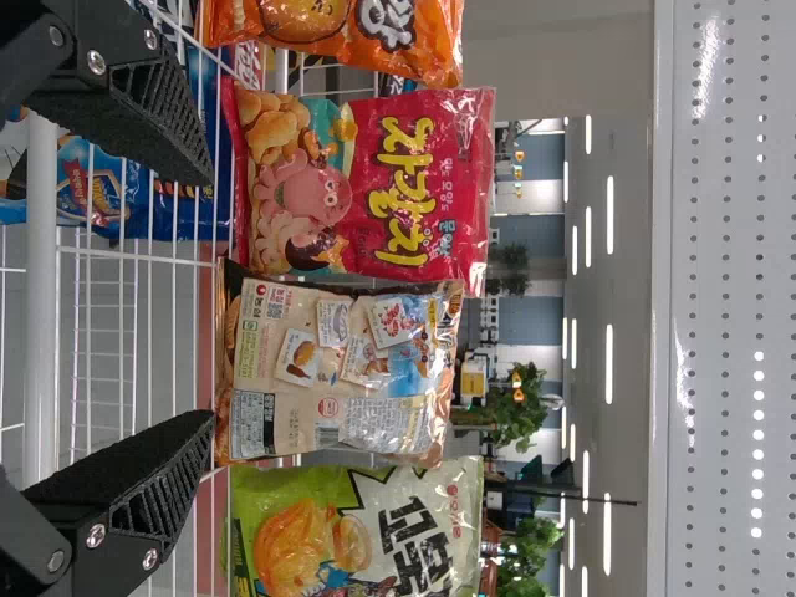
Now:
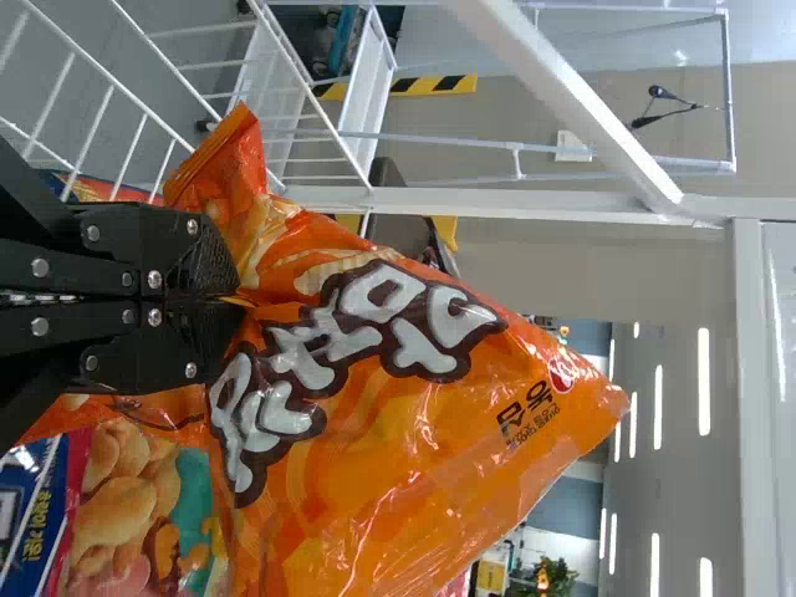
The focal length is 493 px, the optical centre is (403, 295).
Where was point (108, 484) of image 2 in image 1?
[263, 115]
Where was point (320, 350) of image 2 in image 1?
out of view
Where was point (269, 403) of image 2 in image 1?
out of view
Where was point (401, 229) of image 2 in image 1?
hidden
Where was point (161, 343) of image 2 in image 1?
out of view
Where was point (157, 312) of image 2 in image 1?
out of view
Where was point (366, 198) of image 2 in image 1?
out of view
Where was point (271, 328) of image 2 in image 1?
out of view
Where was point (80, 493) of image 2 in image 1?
[244, 128]
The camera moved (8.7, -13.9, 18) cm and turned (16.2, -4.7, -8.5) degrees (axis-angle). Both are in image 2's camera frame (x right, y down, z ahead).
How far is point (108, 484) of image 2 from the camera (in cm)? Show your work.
Match in image 1: (263, 115)
Lens distortion: small
With the camera's turn undone = (263, 115) rotated by (-16.2, 4.7, 8.5) degrees = (329, 249)
Parallax in y = 249 - 484 = -235 px
Pixels from centre = 249 - 295 = -46 px
Depth = (focal length · move down - pixels from centre · move ahead) / parallax = (493 · (-13.9) - (-46) · 18) / (-235) = (-6852.7 - (-828)) / (-235) = -6024.7 / (-235) = 25.6 cm
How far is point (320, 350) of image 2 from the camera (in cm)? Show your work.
Match in image 1: out of view, so can't triangulate
Depth by eye ≈ 18.8 cm
